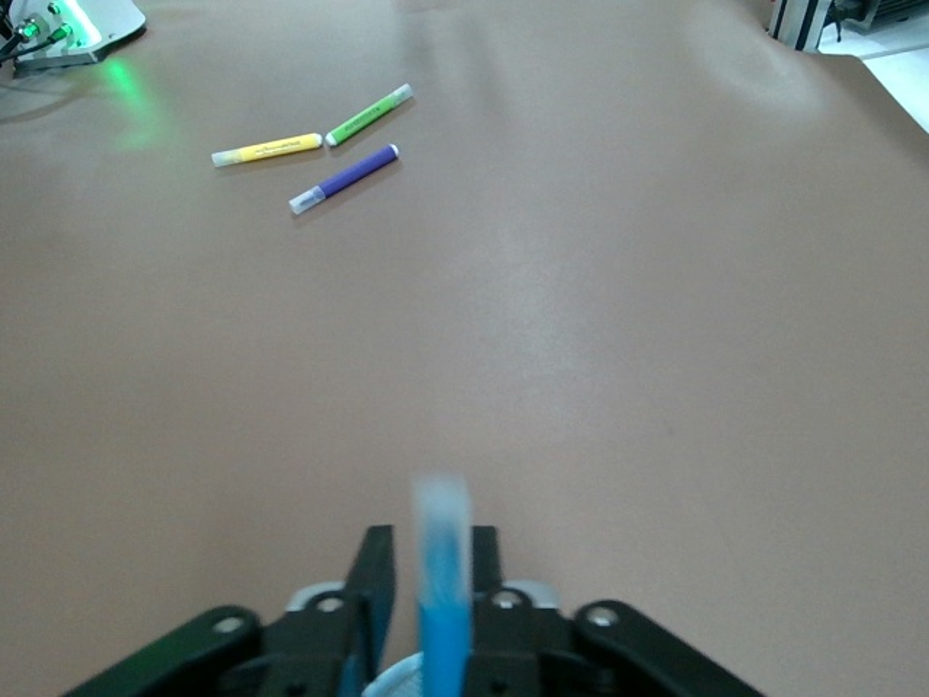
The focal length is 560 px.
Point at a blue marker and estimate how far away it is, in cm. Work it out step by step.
Position in the image: (385, 156)
Edges: (292, 208), (397, 149)
Size in the image = √((397 - 292)² + (208 - 149)²) = 120 px
True size ≈ 13.0 cm
Depth = focal length × true size / size in the image = 560 × 13.0 / 120 = 60.7 cm
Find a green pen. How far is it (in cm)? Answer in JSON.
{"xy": [385, 105], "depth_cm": 67.2}
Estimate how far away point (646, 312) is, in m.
0.427
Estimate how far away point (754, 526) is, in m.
0.318
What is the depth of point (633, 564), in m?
0.315
